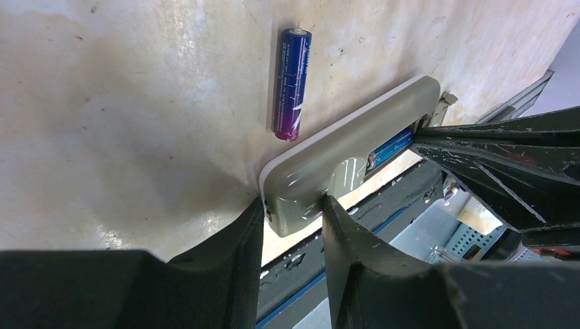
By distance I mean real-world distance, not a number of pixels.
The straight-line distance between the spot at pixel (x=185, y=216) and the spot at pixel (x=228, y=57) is 0.066m.
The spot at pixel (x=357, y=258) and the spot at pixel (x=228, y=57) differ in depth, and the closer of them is the spot at pixel (x=357, y=258).
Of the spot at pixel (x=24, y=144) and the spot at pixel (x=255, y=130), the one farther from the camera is the spot at pixel (x=255, y=130).
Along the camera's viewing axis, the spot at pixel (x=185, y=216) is 0.122m out.
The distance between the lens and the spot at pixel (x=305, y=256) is 0.222m.
